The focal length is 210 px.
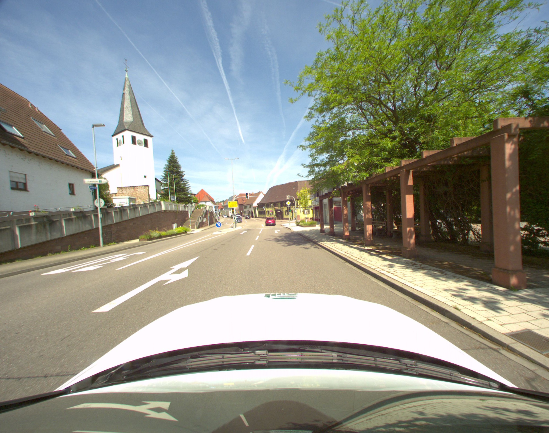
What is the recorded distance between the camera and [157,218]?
27052 mm

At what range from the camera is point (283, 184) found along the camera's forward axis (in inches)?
2873

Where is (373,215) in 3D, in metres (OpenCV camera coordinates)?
(6.21, 0.02, 13.34)

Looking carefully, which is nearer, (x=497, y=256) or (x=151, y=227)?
(x=497, y=256)

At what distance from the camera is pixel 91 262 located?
8294mm

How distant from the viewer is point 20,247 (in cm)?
902

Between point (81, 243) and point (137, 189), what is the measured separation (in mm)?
28937

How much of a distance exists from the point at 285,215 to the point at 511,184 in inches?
2409

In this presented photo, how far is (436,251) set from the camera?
692cm

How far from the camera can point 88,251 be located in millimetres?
11853

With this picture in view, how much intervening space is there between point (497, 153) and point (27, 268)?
14.6m

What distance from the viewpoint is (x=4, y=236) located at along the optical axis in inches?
329

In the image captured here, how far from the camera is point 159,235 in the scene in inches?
768

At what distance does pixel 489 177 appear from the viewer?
628cm

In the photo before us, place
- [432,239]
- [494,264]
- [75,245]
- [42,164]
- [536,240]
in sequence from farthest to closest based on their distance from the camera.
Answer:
1. [42,164]
2. [75,245]
3. [432,239]
4. [536,240]
5. [494,264]

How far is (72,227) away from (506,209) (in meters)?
19.5

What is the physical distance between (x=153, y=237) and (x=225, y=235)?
20.7ft

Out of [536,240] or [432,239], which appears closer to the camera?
[536,240]

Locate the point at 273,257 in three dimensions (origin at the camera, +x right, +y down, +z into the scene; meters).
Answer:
(-0.17, 1.57, 7.76)

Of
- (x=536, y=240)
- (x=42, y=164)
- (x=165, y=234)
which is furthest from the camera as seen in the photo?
(x=165, y=234)

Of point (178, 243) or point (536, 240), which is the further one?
point (178, 243)

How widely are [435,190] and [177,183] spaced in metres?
56.2

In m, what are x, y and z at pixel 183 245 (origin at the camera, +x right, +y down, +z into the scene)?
(-5.68, 1.80, 12.27)
